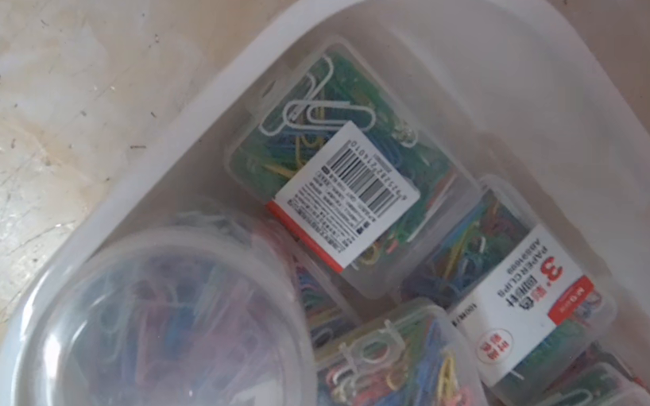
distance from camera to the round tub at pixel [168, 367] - 110 mm.
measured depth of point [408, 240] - 181 mm.
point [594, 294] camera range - 207 mm.
